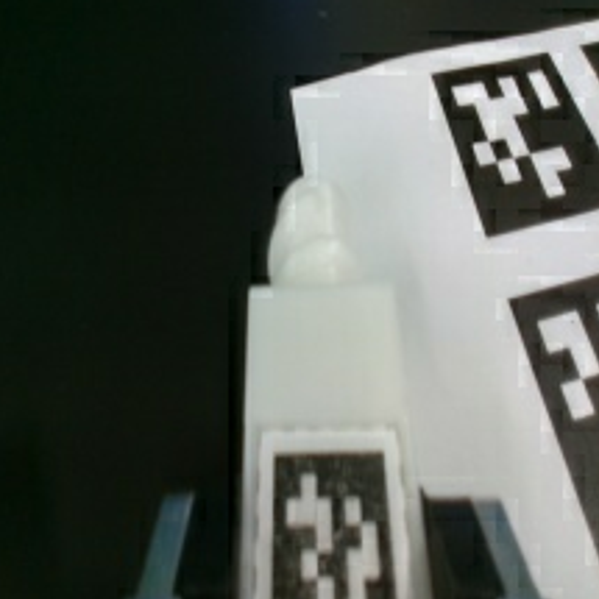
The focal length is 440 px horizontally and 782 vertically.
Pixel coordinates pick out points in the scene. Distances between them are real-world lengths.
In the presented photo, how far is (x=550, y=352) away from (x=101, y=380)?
124mm

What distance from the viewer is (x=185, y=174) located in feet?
0.500

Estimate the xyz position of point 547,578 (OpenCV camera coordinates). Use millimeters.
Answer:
(56, 36, 101)

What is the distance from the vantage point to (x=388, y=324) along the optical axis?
0.084m

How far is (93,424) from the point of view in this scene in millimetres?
116

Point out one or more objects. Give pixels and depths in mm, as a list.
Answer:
- white leg block (324, 405): 78 mm
- marker board (500, 182): 149 mm

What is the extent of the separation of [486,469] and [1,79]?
191mm

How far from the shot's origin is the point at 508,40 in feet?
0.589

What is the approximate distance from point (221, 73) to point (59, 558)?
0.113 m

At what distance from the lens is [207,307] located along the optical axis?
5.13 inches

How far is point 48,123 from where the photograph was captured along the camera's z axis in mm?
163

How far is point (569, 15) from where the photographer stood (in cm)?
18.6

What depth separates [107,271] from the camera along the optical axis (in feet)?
0.446

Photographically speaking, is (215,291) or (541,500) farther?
(215,291)

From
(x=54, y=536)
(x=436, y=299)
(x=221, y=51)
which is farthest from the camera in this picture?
(x=221, y=51)

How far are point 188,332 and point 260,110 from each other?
0.062 m

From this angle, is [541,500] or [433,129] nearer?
[541,500]

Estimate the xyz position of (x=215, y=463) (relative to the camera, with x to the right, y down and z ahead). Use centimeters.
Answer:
(-2.1, 2.3, 11.2)
